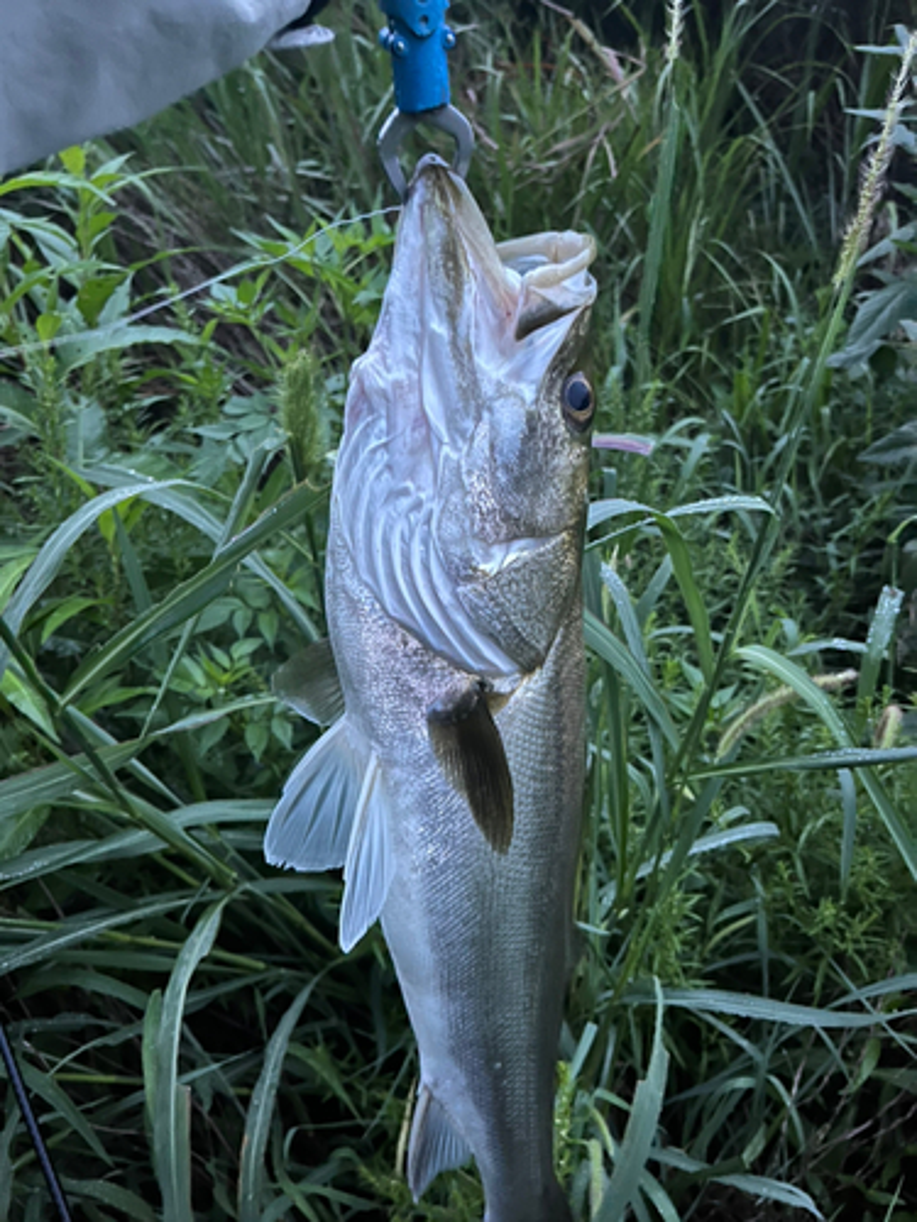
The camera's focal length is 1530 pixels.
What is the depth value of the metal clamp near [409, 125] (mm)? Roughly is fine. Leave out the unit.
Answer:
524
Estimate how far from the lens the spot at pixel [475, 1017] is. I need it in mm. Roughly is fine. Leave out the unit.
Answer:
628
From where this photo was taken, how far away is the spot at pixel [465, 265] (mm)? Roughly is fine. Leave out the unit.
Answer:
545
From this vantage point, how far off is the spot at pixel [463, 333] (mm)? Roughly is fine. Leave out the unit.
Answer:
554
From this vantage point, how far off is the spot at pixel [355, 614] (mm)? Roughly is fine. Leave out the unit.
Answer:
571
